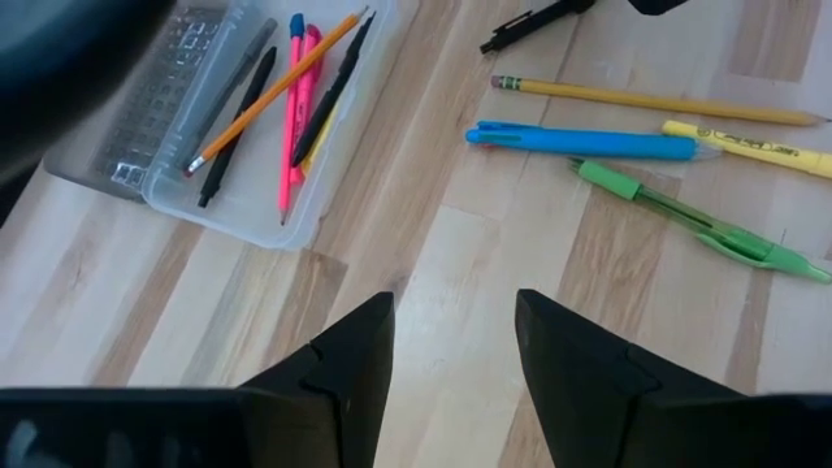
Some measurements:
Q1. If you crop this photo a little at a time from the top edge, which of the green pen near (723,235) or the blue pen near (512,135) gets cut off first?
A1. the blue pen

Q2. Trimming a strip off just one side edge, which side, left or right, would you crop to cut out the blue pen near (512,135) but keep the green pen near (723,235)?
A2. left

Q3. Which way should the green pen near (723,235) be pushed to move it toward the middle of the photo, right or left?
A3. left

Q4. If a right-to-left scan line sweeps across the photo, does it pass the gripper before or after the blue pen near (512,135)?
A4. after

